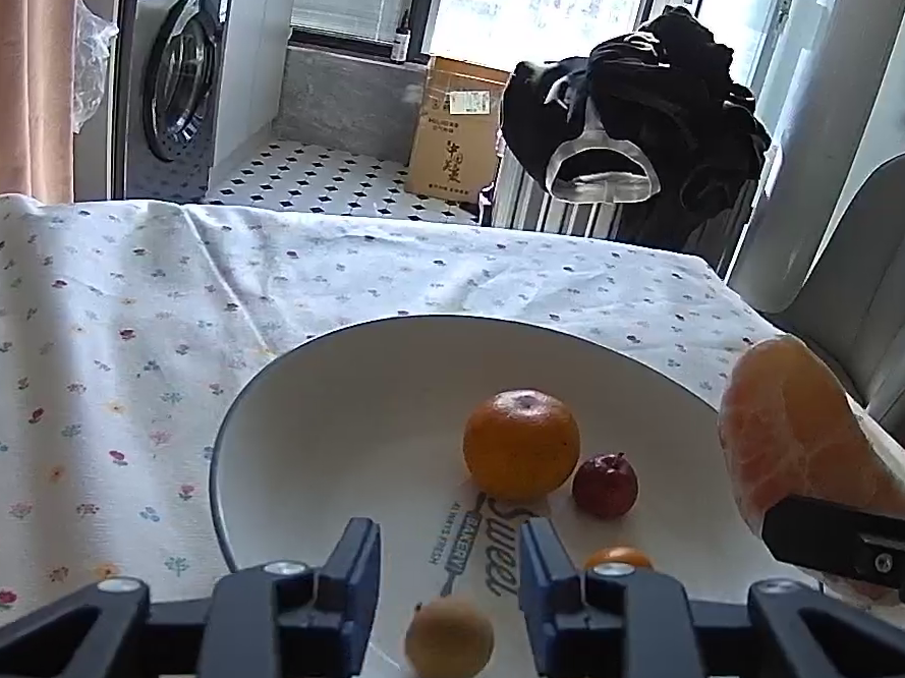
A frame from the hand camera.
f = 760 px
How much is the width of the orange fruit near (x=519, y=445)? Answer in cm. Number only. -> 4.3
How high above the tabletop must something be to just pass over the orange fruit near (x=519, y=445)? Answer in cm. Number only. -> 4.2
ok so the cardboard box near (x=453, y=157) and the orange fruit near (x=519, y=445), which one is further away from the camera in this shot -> cardboard box
